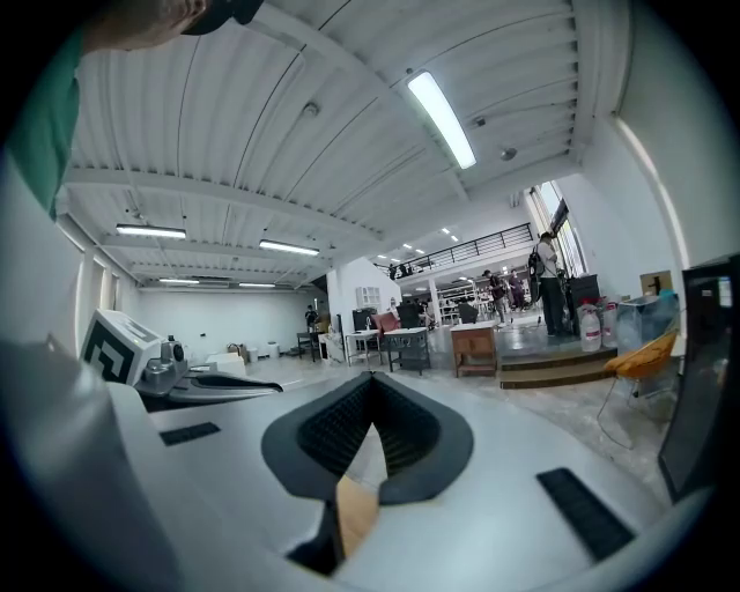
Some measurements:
Input: Give me the depth of pixel [220, 289].
A: 5.01 metres
B: 9.60 metres
Output: A
Input: Given pixel [250, 220] and pixel [224, 248], return the one closer to the camera.
A: pixel [250, 220]
B: pixel [224, 248]
Output: A
Input: For this photo, is pixel [401, 193] or pixel [254, 192] closer to the camera?
A: pixel [401, 193]
B: pixel [254, 192]
Output: B
Input: What distance is there between pixel [250, 220] and pixel [254, 192]?
A: 0.79 metres
B: 1.52 metres
Output: A
Input: How far does the camera sit from pixel [296, 315]?
A: 2.94 metres
B: 6.39 metres
Output: B
Input: Quick one: depth of pixel [293, 291]?
A: 11.22 metres
B: 19.47 metres
C: 3.72 metres
D: 6.46 metres
Output: D
Input: Any idea how far pixel [296, 315] is from pixel [401, 193]?
A: 3.19 metres
B: 5.69 metres
Output: B
Input: Could you tell me how far apart pixel [224, 248] and pixel [293, 291] really are?
A: 5.74 metres
B: 3.45 metres
Output: B
